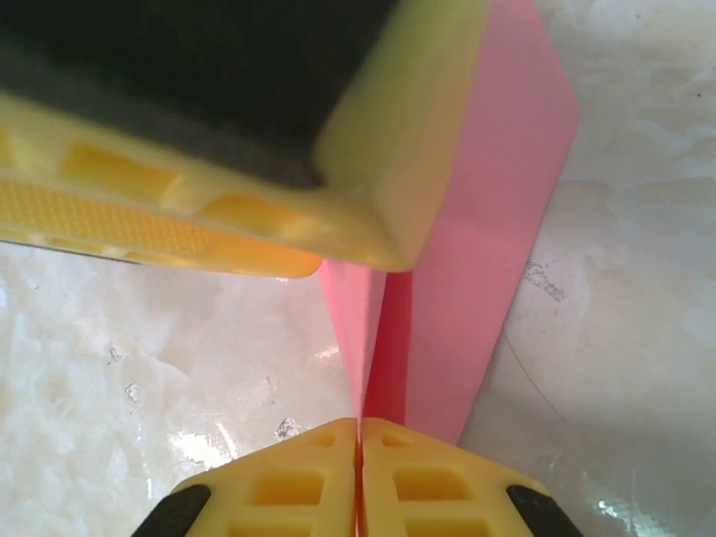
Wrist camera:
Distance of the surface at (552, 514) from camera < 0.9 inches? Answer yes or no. No
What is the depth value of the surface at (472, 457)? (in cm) 7.2 centimeters
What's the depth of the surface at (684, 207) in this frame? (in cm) 10.9 centimeters
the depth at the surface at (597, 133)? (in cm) 12.1 centimeters
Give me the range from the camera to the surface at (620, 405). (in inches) 3.9 inches
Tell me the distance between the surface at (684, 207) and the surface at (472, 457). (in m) 0.087 meters
